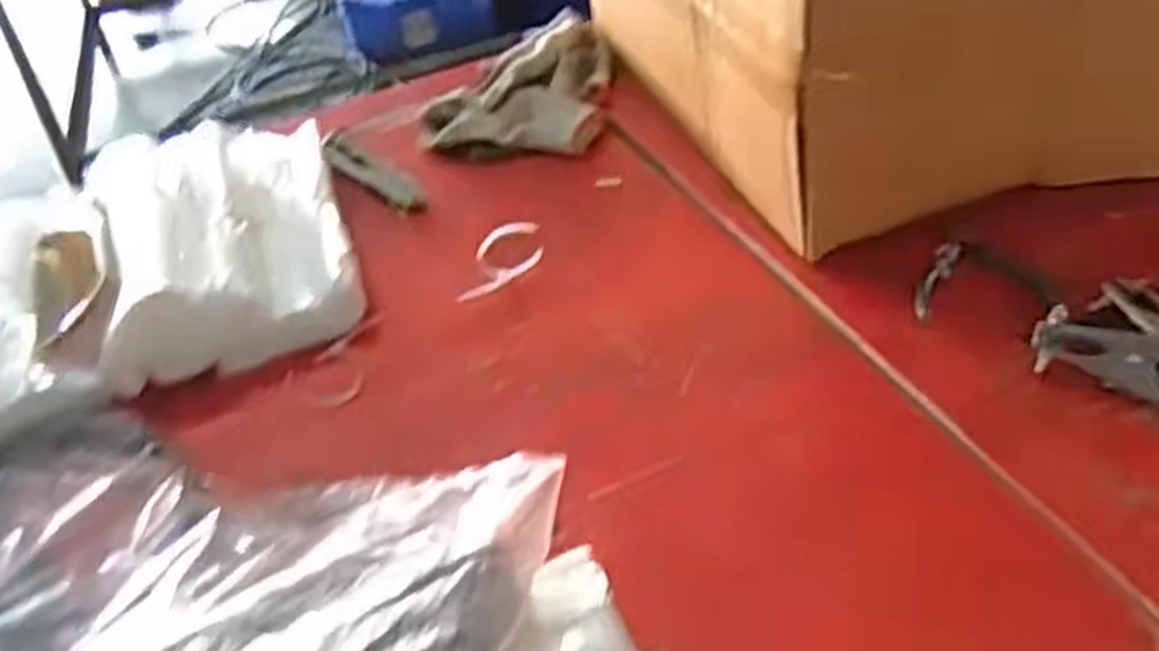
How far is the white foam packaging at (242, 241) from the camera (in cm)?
90.1
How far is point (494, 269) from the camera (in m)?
0.86
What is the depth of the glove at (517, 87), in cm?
107.3
